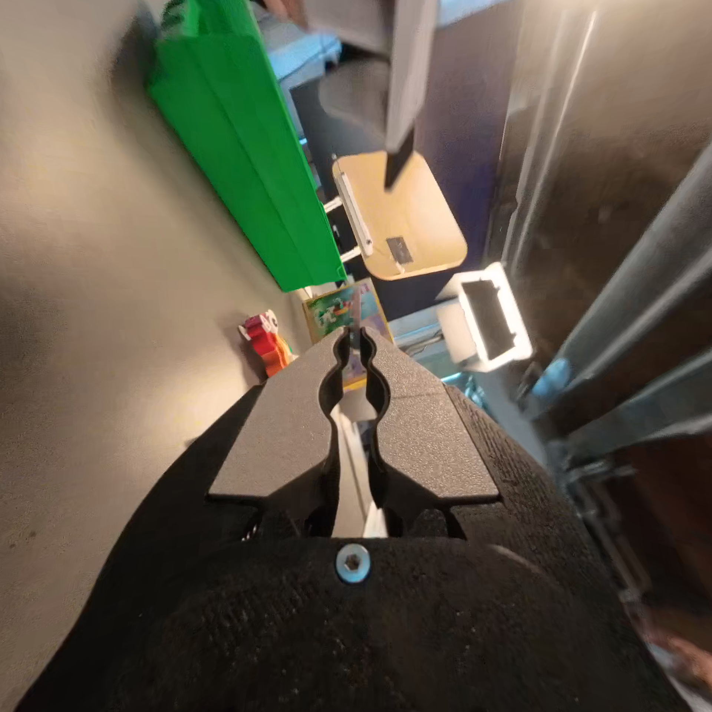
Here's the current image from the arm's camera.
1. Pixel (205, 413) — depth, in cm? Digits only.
18.0
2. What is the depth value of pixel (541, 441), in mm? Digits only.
4610
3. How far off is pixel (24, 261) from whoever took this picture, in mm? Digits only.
109
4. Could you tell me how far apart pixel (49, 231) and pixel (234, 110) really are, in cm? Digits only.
22.1
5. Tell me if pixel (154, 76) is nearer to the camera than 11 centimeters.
No
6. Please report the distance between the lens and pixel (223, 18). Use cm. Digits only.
34.9
